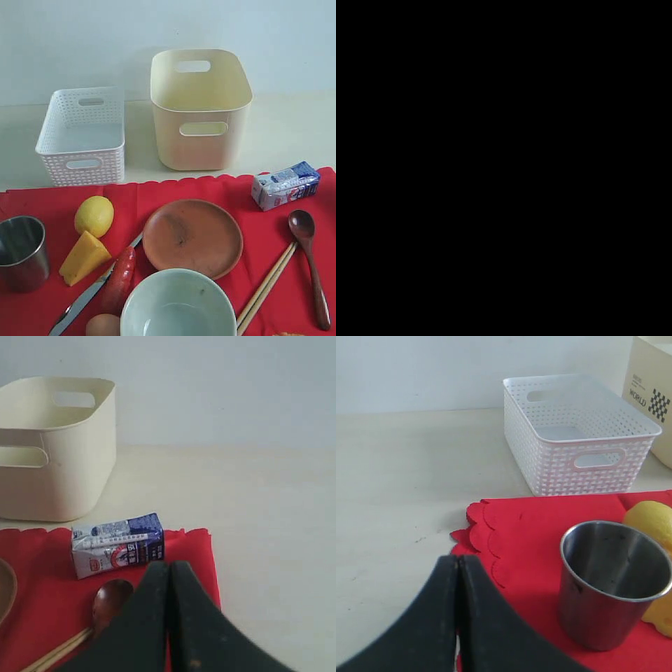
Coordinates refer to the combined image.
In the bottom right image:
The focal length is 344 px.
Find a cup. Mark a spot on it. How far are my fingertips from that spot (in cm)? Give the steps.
Where the fingertips would meet: at (462, 580), depth ≈ 12.0 cm
Cup: at (612, 581), depth ≈ 29.7 cm
Ahead = object depth - fingertip depth = 29.7 - 12.0 = 17.7 cm
Right of the fingertips ≈ 13.1 cm
Down from the fingertips ≈ 4.8 cm
Total distance = sqrt(ahead^2 + right^2 + down^2) = sqrt(17.7^2 + 13.1^2 + 4.8^2) = 22.5 cm
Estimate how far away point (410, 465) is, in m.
0.511
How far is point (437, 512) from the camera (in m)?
0.424
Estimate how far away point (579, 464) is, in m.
0.417
